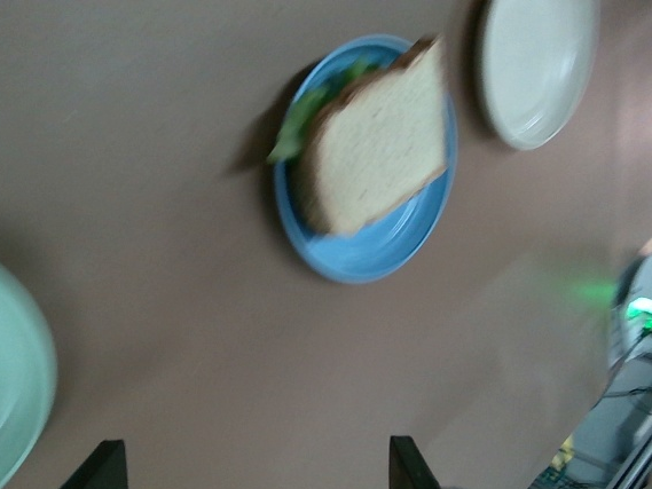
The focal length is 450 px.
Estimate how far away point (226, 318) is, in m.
0.37
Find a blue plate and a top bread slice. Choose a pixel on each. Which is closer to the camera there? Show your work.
Blue plate: at (366, 257), depth ≈ 42.2 cm
Top bread slice: at (375, 142), depth ≈ 35.1 cm
Comparison: 35.1 < 42.2
Answer: top bread slice
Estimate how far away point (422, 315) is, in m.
0.51
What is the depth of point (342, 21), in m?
0.36
